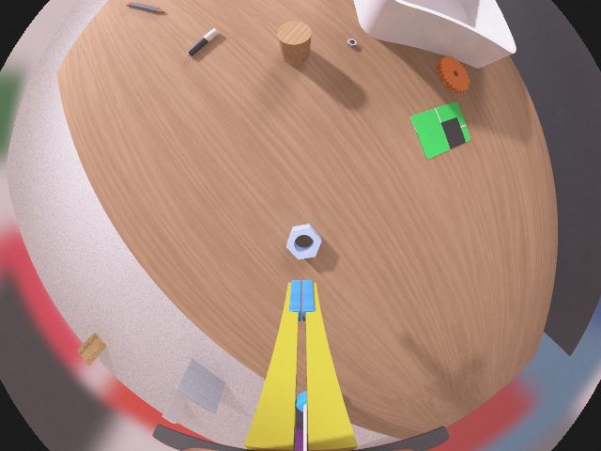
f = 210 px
Which is the more faraway one, the cylinder at 294,42 or the nut at 306,250? The nut
Which is the more faraway one, the gear at 453,74 or the spot at 130,287? The spot at 130,287
How far from the camera would you say the battery at 202,42 is, in cm? No need to be exact. About 16 cm
Using depth, how far is the nut at 306,250 from the gear at 453,74, in cm? No need to be exact. About 29 cm
How far away does the card at 440,129 sit from the point where this was shot, in cm? No need to be exact. About 20 cm
Depth of the spot at 93,247 from the viewer, in cm? No need to be exact. About 127 cm
